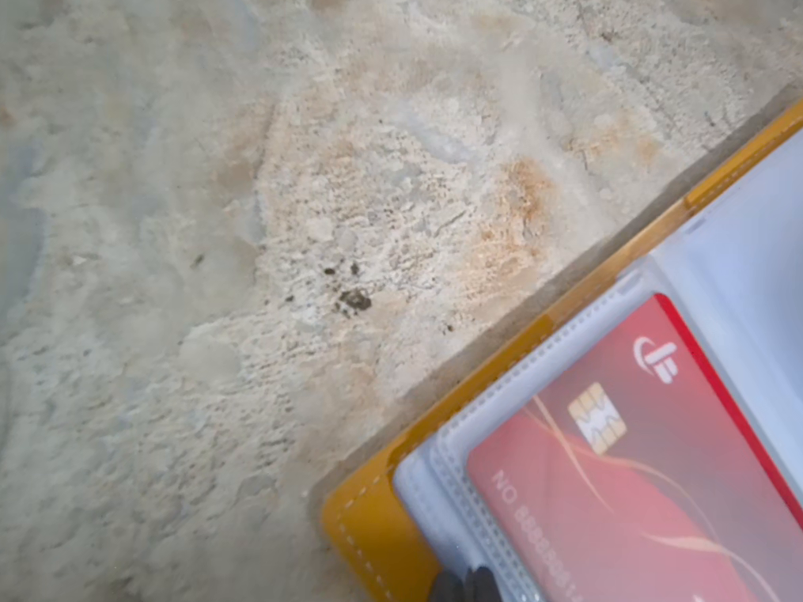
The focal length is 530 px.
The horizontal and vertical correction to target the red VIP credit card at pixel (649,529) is 3.7 cm right and 0.4 cm up.
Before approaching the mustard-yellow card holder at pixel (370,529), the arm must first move 1.5 cm left and 0.9 cm up.
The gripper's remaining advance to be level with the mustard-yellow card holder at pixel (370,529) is 0.7 cm.
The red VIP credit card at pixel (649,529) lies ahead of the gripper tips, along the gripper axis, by 1.0 cm.
